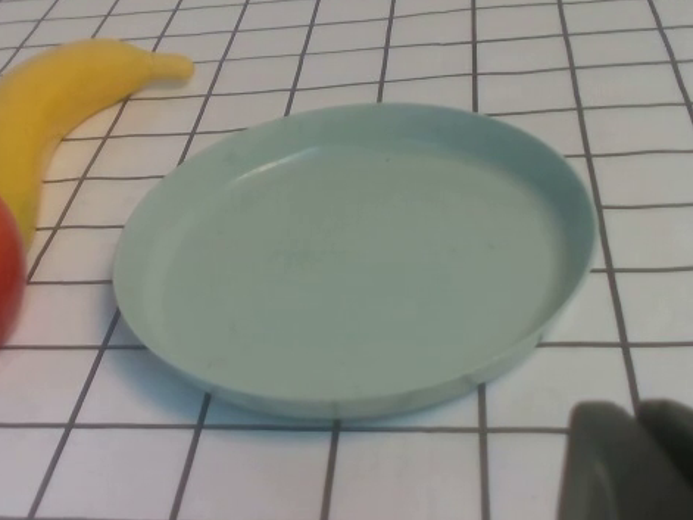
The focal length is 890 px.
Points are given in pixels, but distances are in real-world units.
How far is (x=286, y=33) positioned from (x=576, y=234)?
0.272m

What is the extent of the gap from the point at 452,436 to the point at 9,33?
18.37 inches

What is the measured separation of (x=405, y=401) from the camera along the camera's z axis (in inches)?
11.54

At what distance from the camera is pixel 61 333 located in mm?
355

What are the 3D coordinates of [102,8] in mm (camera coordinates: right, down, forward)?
(-172, -176, 631)

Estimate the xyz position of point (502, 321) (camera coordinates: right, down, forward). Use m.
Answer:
(0.057, 0.023, 0.331)

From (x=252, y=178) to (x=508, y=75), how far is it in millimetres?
155

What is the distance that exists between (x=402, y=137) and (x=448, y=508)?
0.207 metres

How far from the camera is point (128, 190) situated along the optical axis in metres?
0.436

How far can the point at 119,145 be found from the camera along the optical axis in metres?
0.472

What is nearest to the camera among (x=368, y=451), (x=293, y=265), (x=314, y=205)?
(x=368, y=451)

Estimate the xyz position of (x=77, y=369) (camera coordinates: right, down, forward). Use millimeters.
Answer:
(-104, 42, 338)

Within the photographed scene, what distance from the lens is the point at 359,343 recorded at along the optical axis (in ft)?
1.082

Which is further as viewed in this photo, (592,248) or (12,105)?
(12,105)

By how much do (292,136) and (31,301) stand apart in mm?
144

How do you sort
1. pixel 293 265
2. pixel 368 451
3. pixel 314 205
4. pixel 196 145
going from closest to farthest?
pixel 368 451, pixel 293 265, pixel 314 205, pixel 196 145

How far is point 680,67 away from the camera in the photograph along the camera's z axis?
18.54 inches

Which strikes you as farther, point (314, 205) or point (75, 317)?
point (314, 205)

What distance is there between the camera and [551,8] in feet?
1.778

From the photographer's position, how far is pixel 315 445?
29.7 centimetres

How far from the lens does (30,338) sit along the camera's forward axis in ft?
1.167

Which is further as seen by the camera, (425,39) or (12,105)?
(425,39)

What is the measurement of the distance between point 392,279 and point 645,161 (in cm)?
13.5
